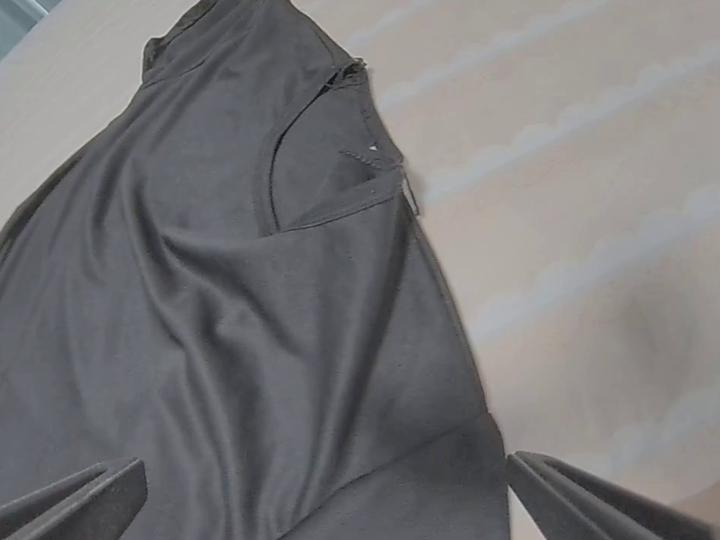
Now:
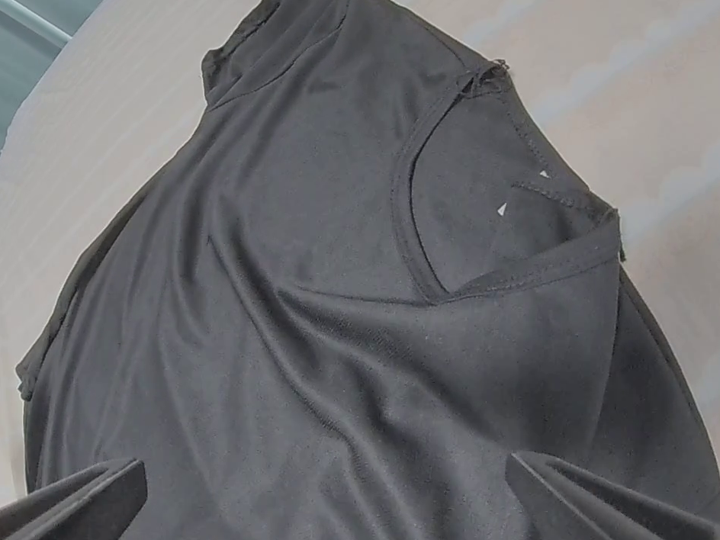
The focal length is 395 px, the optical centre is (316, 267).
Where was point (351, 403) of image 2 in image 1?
[193, 318]
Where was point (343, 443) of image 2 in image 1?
[182, 352]
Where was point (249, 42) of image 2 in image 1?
[185, 34]
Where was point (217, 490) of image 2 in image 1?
[89, 399]
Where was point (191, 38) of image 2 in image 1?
[147, 25]
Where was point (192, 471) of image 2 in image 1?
[73, 385]
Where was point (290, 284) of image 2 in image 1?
[171, 230]
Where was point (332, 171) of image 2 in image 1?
[219, 142]
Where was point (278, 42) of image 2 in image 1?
[205, 36]
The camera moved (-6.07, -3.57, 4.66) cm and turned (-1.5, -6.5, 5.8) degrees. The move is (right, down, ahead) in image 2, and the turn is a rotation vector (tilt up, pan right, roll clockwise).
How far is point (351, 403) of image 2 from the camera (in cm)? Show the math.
Match in image 1: (193, 318)
Lens distortion: small
With the camera's turn undone = (193, 318) rotated by (1.5, 6.5, -5.8) degrees = (246, 316)
Shift in x = 246 - 351 = -105 px
Pixels from centre = 246 - 316 = -70 px
Depth = (focal length * move right - pixels from centre * move ahead) / shift = (395 * (-6.07) - (-70) * 4.66) / (-105) = (-2397.65 - (-326.2)) / (-105) = -2071.45 / (-105) = 19.7 cm
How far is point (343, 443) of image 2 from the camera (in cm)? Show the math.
Match in image 1: (182, 352)
Lens distortion: too large to triangulate
Depth by eye ≈ 18.7 cm
